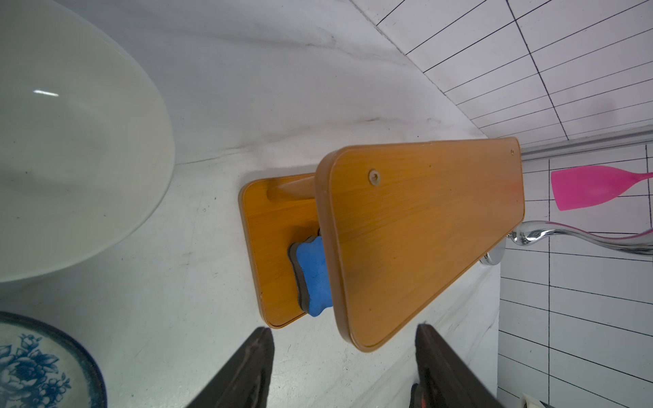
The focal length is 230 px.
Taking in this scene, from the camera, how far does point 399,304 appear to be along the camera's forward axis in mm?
126

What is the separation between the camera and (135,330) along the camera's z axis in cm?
16.4

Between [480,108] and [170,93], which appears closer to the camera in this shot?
[170,93]

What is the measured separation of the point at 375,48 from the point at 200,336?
39.2 centimetres

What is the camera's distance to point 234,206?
0.209 metres

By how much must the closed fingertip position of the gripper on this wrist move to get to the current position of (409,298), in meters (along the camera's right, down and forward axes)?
(0.041, 0.000, 0.037)

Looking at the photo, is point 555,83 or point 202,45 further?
point 555,83

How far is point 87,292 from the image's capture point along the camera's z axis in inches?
5.92

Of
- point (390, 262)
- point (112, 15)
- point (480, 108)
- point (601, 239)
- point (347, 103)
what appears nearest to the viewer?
point (390, 262)

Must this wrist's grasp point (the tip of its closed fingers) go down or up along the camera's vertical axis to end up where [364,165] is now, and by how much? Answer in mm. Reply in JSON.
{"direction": "up", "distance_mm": 69}

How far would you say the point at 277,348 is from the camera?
23.0 centimetres

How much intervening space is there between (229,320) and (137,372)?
64 mm

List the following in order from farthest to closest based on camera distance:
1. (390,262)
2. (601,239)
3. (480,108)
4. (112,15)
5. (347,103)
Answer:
1. (480,108)
2. (601,239)
3. (347,103)
4. (112,15)
5. (390,262)

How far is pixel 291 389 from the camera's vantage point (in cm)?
23.7

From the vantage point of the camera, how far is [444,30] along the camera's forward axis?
35.7 centimetres

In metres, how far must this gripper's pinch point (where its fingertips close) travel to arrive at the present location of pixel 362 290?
0.022

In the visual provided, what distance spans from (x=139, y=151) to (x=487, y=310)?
27.73 inches

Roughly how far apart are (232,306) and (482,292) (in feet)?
1.852

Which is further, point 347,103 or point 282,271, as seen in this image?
point 347,103

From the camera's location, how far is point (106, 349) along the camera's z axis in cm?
15.5

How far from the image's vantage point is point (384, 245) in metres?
0.120

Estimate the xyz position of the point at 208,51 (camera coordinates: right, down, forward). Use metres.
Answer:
(-0.113, -0.126, 0.200)

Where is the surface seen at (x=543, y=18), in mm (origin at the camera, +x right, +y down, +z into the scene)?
(292, -250, 325)

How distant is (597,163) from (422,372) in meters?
0.803

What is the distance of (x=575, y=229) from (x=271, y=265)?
57.3cm

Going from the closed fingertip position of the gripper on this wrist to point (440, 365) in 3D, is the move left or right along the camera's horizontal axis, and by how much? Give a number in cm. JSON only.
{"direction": "right", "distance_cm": 3.0}

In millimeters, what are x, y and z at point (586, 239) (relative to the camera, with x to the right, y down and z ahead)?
(463, 59, 426)
